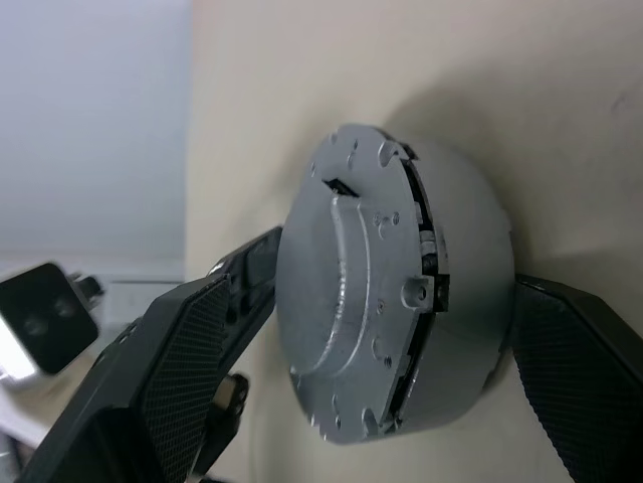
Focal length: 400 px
> Can you estimate how far pixel column 73, row 400 is from the round silver-grey motor housing near column 466, row 253? Use mm.
73 millimeters
> Under 100 millimeters from the camera, the round silver-grey motor housing near column 466, row 253? True or false?
true
> Looking at this photo, what's the depth of pixel column 353, row 302? Use mm.
93 millimeters
> Kindly provide the distance between pixel column 219, row 412 and pixel column 525, row 205. Use mm.
133 millimeters
> With pixel column 166, row 360 as zero, what's the depth of pixel column 379, row 270? Use mm.
26 millimeters
> What is the depth value of pixel column 219, row 412? Use mm.
157 millimeters
